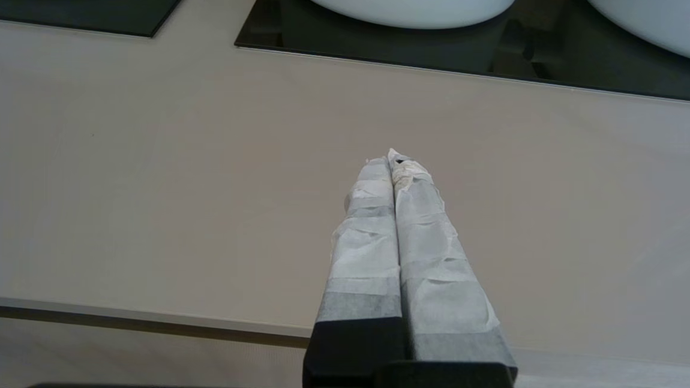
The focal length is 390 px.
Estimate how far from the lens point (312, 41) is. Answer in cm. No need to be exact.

Maybe 40 centimetres.

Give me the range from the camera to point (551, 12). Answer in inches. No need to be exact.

It's 18 inches away.

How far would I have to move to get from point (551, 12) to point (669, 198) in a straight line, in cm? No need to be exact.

I'd say 28 centimetres.

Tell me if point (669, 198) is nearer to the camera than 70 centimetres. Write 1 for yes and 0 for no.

1

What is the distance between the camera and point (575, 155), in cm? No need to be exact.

33 centimetres from the camera.

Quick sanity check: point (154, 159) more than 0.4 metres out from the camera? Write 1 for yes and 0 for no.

0

